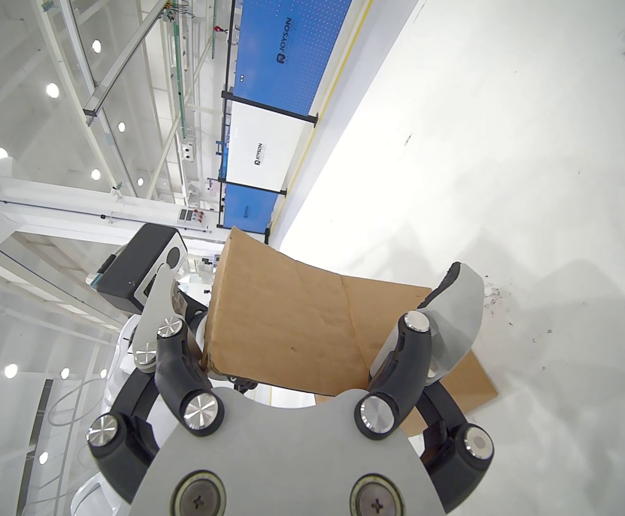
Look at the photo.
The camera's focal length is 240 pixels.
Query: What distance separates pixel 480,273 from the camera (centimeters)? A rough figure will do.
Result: 15 centimeters
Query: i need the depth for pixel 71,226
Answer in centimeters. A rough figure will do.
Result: 306 centimeters
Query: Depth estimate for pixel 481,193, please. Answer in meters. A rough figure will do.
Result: 0.15 meters
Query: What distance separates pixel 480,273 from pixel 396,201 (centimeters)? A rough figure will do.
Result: 11 centimeters
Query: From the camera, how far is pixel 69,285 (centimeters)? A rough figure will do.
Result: 379 centimeters
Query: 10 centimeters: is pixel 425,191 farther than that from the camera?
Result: yep
